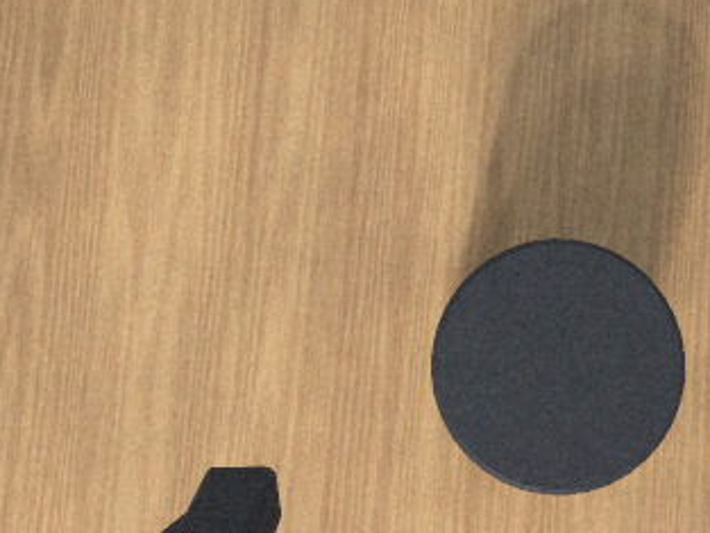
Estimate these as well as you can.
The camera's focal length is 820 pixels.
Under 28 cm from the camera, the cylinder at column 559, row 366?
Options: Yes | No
Yes

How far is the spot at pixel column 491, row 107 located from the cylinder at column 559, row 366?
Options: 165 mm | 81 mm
81 mm

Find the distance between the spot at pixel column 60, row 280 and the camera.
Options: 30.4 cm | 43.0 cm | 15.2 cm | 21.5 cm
21.5 cm

